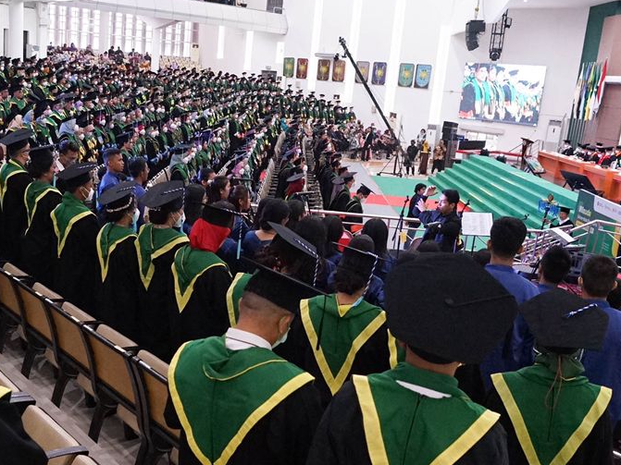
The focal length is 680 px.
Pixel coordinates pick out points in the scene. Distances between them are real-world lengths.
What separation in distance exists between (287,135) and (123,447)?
18406 mm

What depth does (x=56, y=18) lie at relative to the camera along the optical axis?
35.0 m

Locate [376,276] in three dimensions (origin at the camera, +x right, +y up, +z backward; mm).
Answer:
(480, -351, -5363)

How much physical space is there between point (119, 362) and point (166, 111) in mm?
12983

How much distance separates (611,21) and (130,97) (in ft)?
47.5

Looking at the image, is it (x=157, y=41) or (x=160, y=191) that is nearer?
(x=160, y=191)

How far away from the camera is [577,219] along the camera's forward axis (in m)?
11.6

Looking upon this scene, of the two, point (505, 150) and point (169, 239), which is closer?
point (169, 239)

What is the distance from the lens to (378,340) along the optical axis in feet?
10.0

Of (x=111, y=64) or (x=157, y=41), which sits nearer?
(x=111, y=64)

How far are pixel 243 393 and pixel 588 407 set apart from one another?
1257 mm

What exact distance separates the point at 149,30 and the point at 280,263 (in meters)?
40.3

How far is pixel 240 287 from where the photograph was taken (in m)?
3.56

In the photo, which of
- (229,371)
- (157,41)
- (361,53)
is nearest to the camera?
(229,371)

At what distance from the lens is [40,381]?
462 cm

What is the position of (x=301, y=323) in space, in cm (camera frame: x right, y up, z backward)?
(-6, -42, -316)

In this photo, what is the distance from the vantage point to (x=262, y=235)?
4642 millimetres

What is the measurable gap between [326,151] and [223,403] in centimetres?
1363

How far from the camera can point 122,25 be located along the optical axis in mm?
38497

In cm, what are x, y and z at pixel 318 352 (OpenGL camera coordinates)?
(2, -54, -306)

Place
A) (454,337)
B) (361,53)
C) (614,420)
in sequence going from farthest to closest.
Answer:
(361,53), (614,420), (454,337)

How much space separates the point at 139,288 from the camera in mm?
4394

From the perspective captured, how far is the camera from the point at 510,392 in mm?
2626
